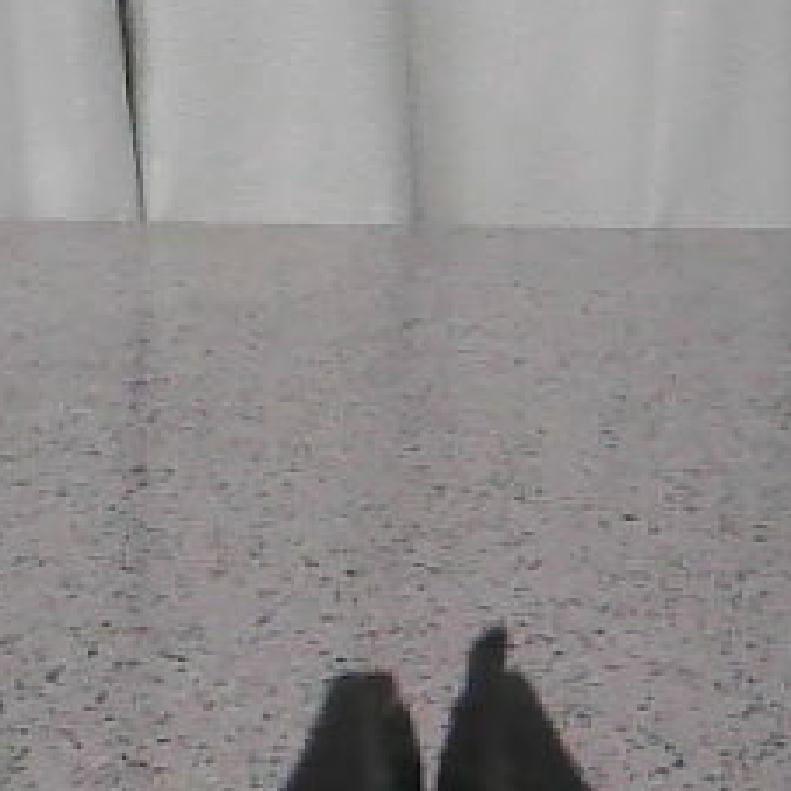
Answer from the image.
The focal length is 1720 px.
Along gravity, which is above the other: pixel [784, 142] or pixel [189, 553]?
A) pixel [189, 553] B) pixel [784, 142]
B)
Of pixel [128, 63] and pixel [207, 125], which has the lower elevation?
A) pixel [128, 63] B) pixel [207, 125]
B)
